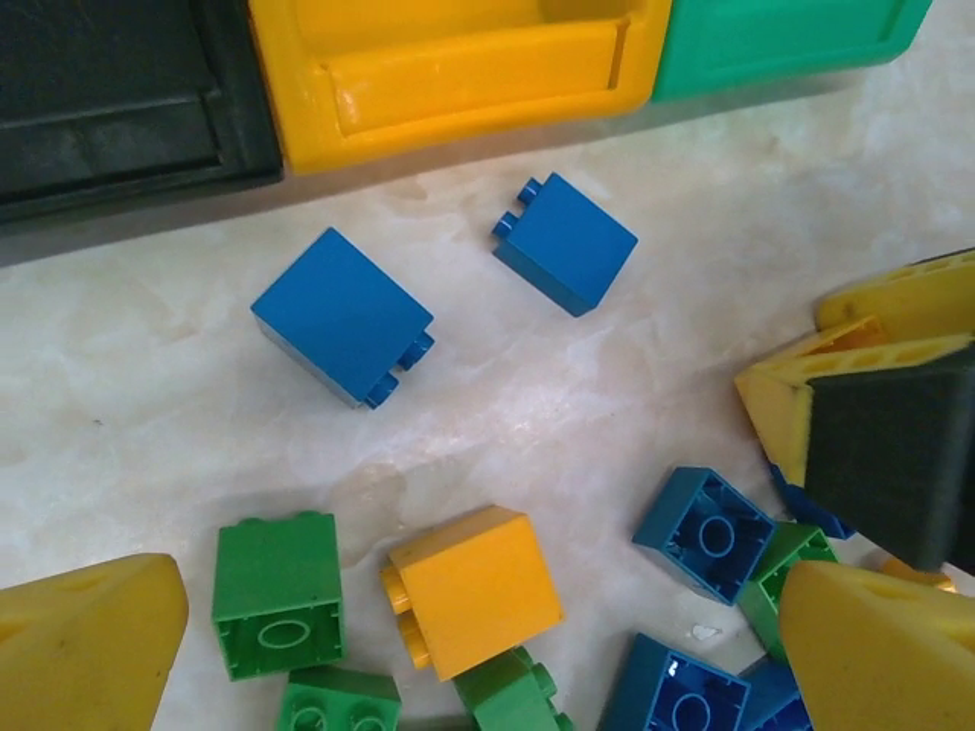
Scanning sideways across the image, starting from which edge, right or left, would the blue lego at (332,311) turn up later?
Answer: right
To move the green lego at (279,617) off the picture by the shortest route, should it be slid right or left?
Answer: left
